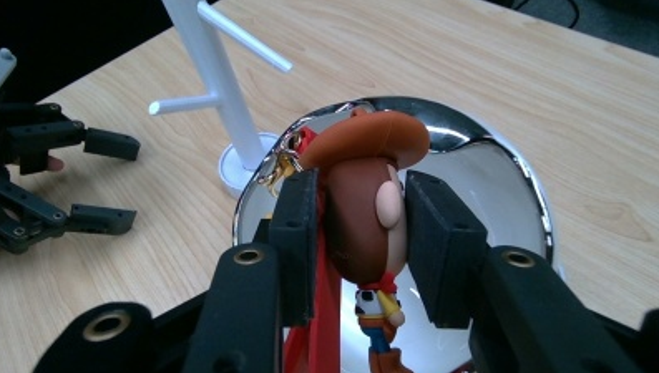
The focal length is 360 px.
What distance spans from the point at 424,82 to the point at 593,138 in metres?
0.139

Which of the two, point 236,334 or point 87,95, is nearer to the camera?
point 236,334

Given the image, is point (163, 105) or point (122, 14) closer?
point (163, 105)

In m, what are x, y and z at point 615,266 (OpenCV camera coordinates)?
(0.170, 0.048, 0.212)

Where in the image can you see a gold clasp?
[281,166]

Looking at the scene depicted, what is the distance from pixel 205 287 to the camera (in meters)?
0.241

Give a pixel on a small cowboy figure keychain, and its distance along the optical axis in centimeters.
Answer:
[362,196], 9.3 centimeters

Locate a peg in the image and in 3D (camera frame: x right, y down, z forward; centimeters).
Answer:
(244,38), at (-4.2, -7.4, 18.2)

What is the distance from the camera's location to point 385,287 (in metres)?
0.089

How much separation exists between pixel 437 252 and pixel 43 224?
262 mm

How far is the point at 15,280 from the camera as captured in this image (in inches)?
10.44

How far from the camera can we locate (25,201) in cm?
22.9

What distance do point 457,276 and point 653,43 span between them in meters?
1.602

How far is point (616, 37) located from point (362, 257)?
62.70 inches

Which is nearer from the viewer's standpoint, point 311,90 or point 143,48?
point 311,90

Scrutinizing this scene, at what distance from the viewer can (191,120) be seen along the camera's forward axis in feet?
1.112

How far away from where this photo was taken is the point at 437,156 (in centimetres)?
13.7

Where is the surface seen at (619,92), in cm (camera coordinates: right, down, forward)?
(23.4, -7.6, 28.7)

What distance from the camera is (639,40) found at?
1.203 metres

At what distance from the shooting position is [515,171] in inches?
5.37
